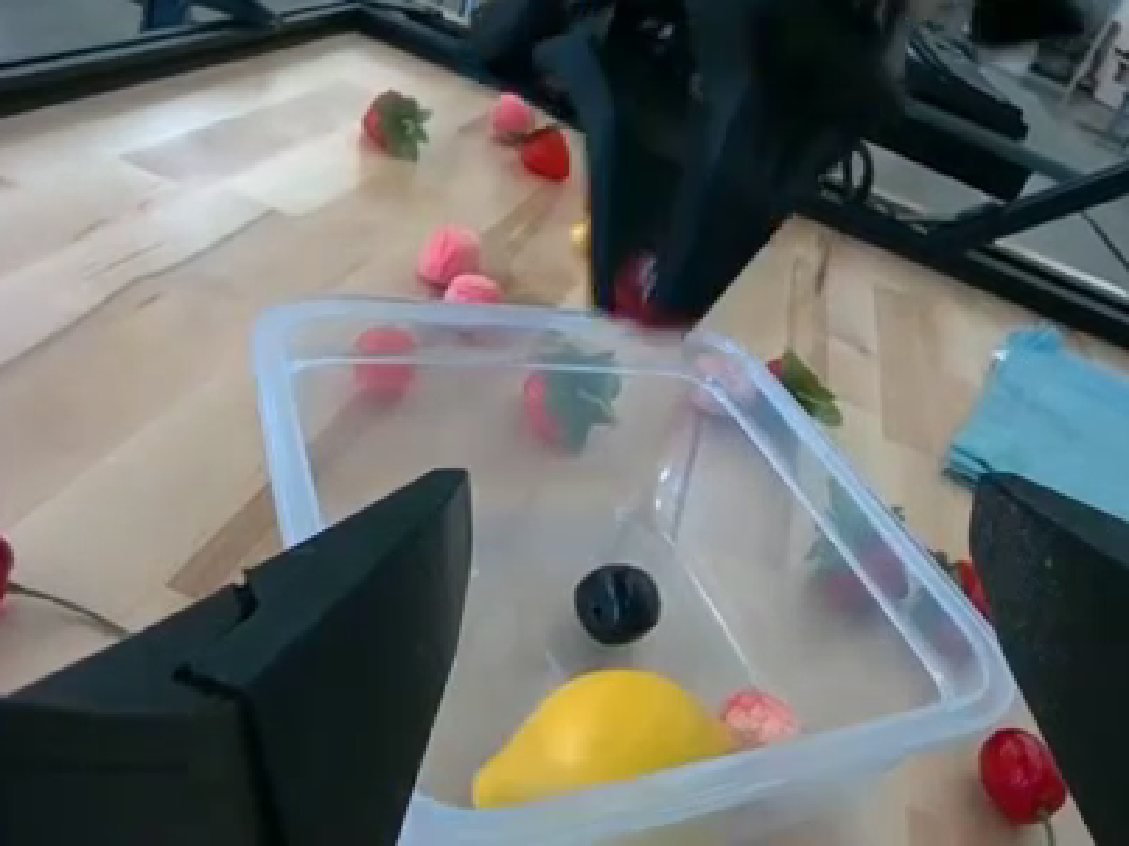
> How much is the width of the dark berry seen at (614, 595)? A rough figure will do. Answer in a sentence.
The real width of the dark berry seen at (614, 595) is roughly 27mm.
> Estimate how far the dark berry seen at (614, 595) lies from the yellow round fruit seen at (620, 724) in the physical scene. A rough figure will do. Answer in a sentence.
Going straight from the yellow round fruit seen at (620, 724) to the dark berry seen at (614, 595) covers 82mm.
